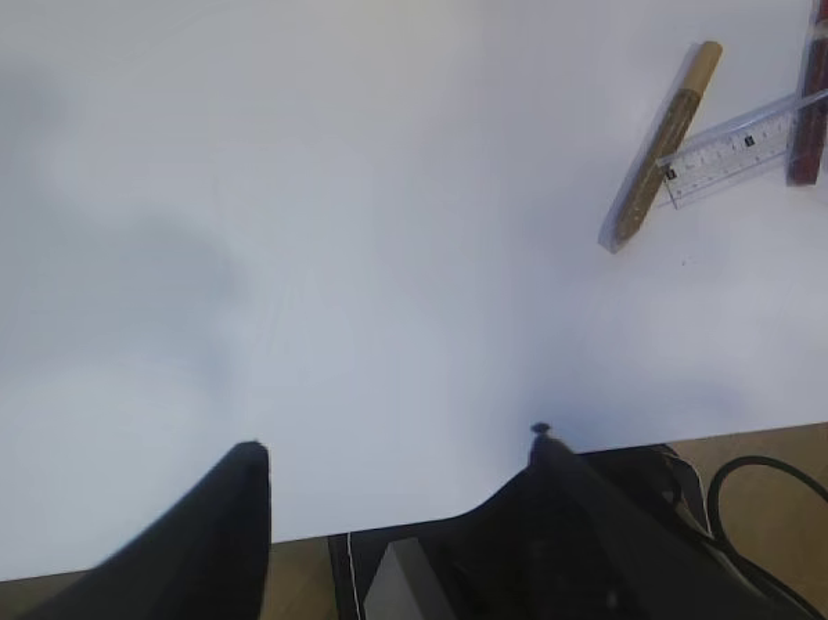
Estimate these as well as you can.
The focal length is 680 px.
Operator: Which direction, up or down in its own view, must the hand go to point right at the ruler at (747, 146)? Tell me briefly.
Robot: That's a move up.
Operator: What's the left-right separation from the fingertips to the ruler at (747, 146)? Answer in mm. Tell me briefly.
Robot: From here, 202 millimetres right.
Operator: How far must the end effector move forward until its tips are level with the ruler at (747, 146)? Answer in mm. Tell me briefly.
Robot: 299 millimetres in the pointing direction.
